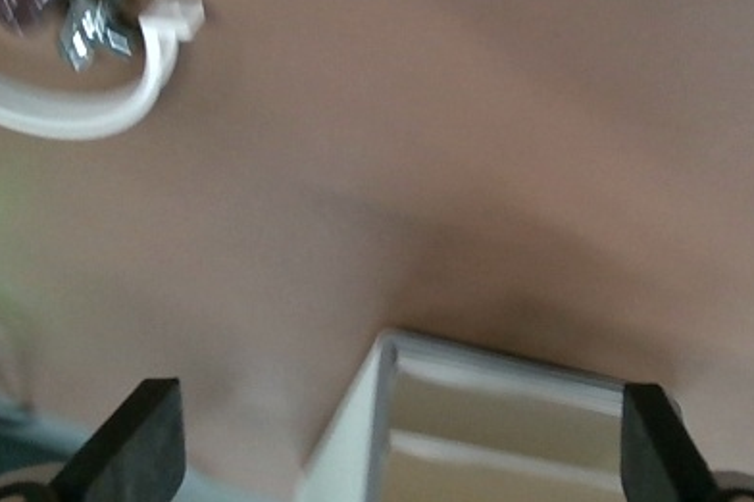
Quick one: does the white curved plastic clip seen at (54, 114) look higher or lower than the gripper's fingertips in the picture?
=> Higher
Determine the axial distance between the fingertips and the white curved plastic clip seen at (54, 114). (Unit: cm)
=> 29.2 centimeters
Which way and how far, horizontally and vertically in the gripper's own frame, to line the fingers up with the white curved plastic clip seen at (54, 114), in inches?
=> Left: 9.0 inches, up: 2.1 inches
